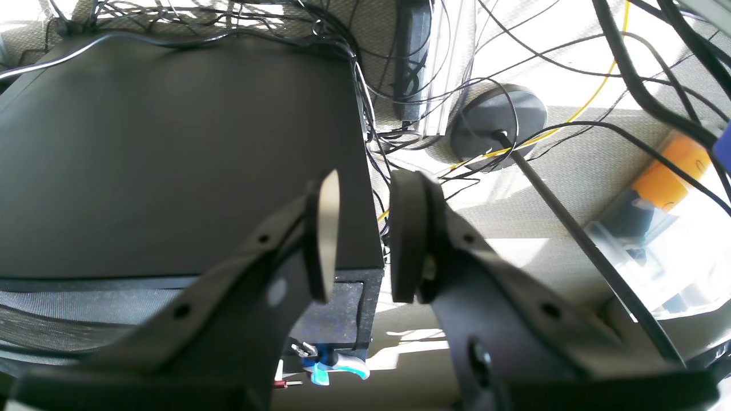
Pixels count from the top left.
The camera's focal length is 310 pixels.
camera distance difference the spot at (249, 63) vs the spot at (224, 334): 15.9 inches.
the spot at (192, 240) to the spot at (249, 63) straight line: 13.4 inches.
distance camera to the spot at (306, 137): 13.4 inches.
